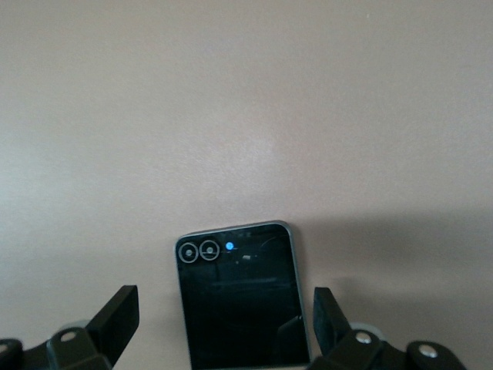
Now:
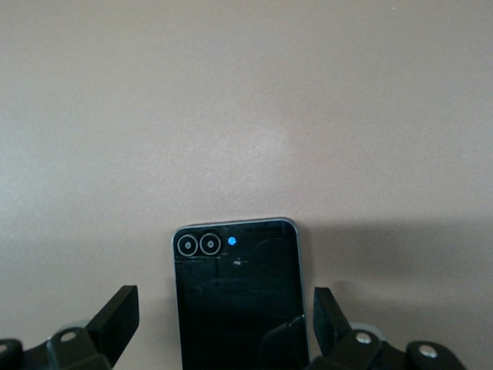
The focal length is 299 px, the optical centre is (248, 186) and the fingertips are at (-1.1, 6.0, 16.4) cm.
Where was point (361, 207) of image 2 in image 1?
[350, 206]
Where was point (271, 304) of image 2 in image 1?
[270, 303]
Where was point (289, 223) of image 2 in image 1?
[282, 225]
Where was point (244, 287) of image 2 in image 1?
[244, 288]
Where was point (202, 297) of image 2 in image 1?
[205, 300]
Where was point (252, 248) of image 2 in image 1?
[249, 251]
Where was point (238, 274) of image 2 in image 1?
[237, 277]
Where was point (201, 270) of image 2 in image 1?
[203, 276]
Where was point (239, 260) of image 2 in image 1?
[238, 264]
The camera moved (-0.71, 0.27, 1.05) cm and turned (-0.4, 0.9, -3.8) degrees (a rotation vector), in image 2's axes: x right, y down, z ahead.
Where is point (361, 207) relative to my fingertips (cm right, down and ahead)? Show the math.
In image 1: (350, 206)
Lens distortion: small
With the camera's turn undone = (350, 206) rotated by (0.4, -0.9, 3.8) degrees = (343, 210)
Shift in x = 343 − 361 = -18 px
Pixels from centre = 343 − 248 = 95 px
Depth = (focal length × move right − pixels from centre × move ahead) ÷ shift = (299 × (-0.71) − 95 × 1.05) ÷ (-18) = (-212.29 − 99.75) ÷ (-18) = -312.04 ÷ (-18) = 17.3 cm
Right of the camera = (x − centre x) × depth ÷ focal length = (361 − 248) × 17.3 ÷ 299 = 6.5 cm
Down from the camera = (y − centre y) × depth ÷ focal length = (207 − 186) × 17.3 ÷ 299 = 1.2 cm
From the fingertips = (right, down, depth) − fingertips = (6.5, 1.2, 17.3) − (-1.1, 6.0, 16.4) = (7.6, -4.8, 0.9) cm
Would closing now pinch that exact spot? no
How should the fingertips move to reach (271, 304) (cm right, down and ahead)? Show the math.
In image 1: (270, 303)
Lens distortion: small
With the camera's turn undone = (270, 303) rotated by (0.4, -0.9, 3.8) degrees = (258, 302)
Shift in x = 258 − 271 = -13 px
Pixels from centre = 258 − 248 = 10 px
Depth = (focal length × move right − pixels from centre × move ahead) ÷ shift = (299 × (-0.71) − 10 × 1.05) ÷ (-13) = (-212.29 − 10.5) ÷ (-13) = -222.79 ÷ (-13) = 17.1 cm
Right of the camera = (x − centre x) × depth ÷ focal length = (271 − 248) × 17.1 ÷ 299 = 1.3 cm
Down from the camera = (y − centre y) × depth ÷ focal length = (304 − 186) × 17.1 ÷ 299 = 6.7 cm
From the fingertips = (right, down, depth) − fingertips = (1.3, 6.7, 17.1) − (-1.1, 6.0, 16.4) = (2.4, 0.7, 0.7) cm
Would closing now pinch that exact spot? maybe
